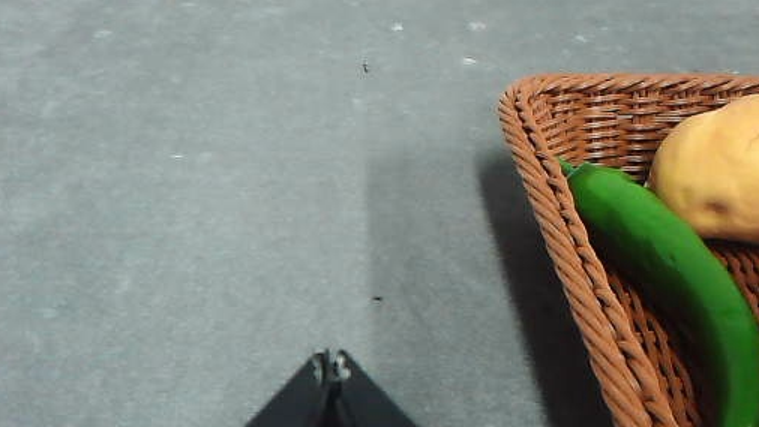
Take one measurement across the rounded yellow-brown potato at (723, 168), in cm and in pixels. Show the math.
Actual size ≈ 5.9 cm
Opposite edges: (723, 107), (723, 237)
Apparent size = 237 − 107 = 130 px
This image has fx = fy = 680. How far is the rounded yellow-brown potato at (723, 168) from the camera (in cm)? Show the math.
Distance from the camera = focal length × actual size ÷ apparent size = 680 × 5.9 ÷ 130 = 30.9 cm
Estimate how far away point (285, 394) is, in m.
0.109
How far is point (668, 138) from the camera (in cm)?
31.2
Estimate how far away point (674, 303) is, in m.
0.264
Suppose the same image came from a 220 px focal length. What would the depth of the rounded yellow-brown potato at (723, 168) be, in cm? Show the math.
Distance from the camera = focal length × actual size ÷ apparent size = 220 × 5.9 ÷ 130 = 10.0 cm
